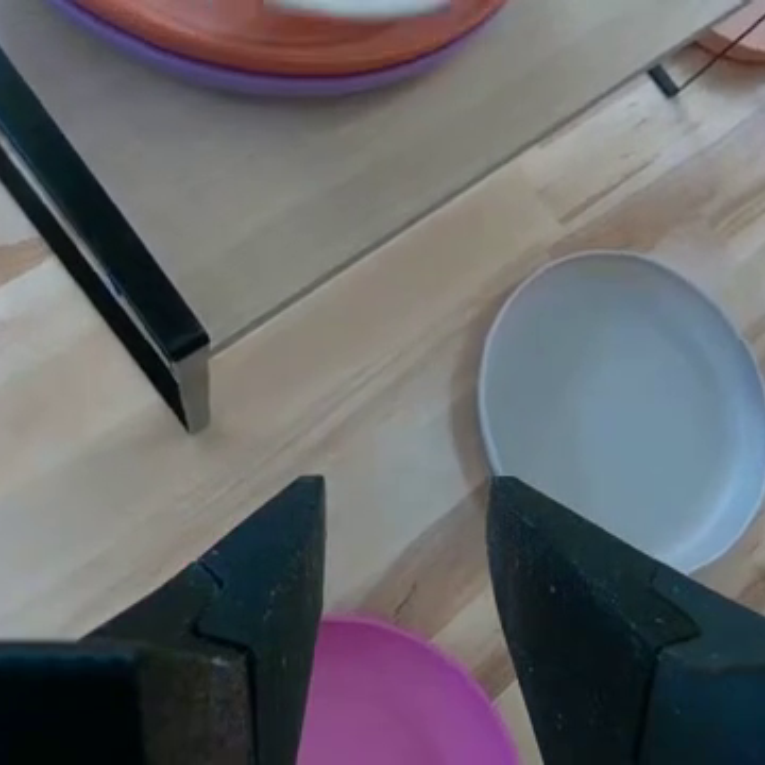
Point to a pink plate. (x=400, y=691)
